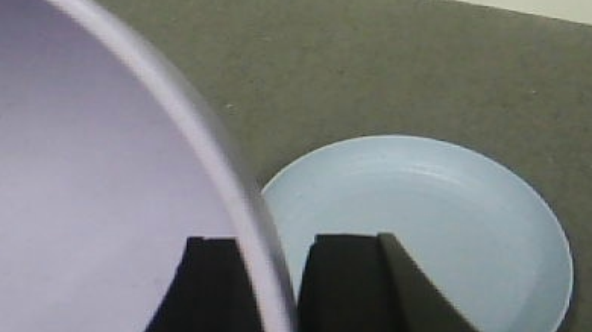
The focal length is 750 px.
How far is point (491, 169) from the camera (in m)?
0.585
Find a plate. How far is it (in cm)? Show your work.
Pixel: (488, 240)
Endpoints: (269, 183), (572, 282)
Size in pixels = sqrt((572 - 269)^2 + (282 - 183)^2) = 319 px
Actual size ≈ 22.0 cm
Distance = focal length * actual size / size in pixels = 750 * 22.0 / 319 = 51.7 cm
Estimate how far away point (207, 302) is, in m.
0.096
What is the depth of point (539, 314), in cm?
48.7
